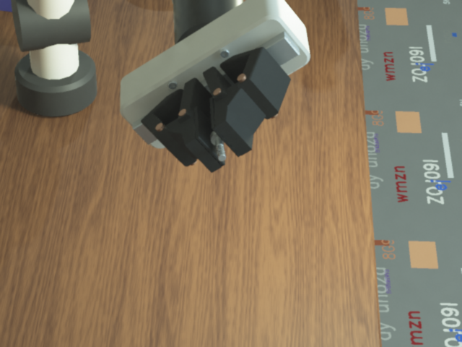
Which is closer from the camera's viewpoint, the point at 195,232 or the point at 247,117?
the point at 247,117

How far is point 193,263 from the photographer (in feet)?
3.662

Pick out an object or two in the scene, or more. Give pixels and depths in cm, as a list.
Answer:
- bolt (219,146): 68.0 cm

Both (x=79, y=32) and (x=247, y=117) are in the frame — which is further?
(x=79, y=32)

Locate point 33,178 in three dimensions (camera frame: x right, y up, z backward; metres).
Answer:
(-0.176, -0.005, -1.200)

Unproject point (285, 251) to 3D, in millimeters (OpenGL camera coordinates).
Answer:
(46, -66, -1129)

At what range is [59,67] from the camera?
1252 millimetres

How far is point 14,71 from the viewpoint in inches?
50.21

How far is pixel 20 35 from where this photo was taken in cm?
122.3

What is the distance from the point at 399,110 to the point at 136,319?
1613 mm

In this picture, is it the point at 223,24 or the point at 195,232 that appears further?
the point at 195,232

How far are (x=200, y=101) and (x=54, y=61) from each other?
0.565 metres

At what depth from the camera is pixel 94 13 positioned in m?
1.415

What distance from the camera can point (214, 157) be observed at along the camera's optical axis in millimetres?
686

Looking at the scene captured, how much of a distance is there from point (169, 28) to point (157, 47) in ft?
0.120

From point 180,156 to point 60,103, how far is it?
1.861ft

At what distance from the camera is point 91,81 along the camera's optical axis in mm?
1270

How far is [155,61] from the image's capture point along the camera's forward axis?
737 millimetres
